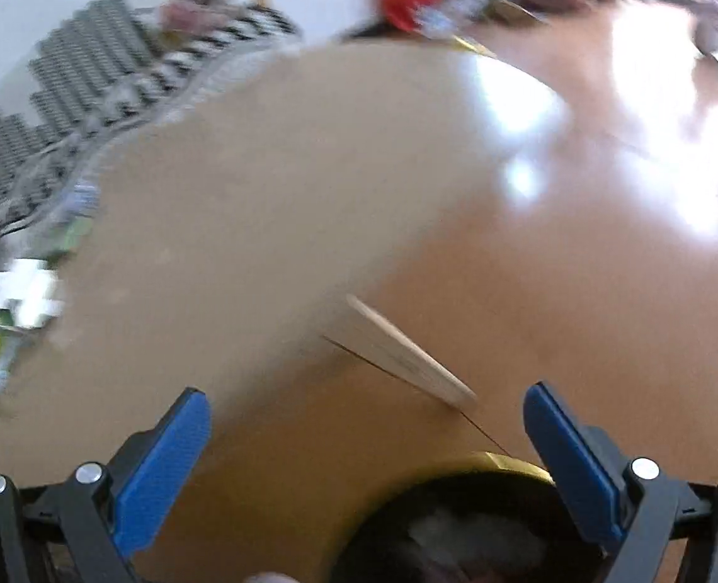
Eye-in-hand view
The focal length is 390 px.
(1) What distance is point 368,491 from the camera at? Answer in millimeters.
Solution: About 566 mm.
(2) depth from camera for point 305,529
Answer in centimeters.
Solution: About 55.5 cm.
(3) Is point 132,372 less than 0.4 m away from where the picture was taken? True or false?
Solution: True.
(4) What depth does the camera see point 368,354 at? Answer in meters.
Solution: About 0.407 m.
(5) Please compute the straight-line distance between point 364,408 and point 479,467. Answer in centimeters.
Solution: About 37.5 cm.
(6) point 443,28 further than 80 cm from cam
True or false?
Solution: True.
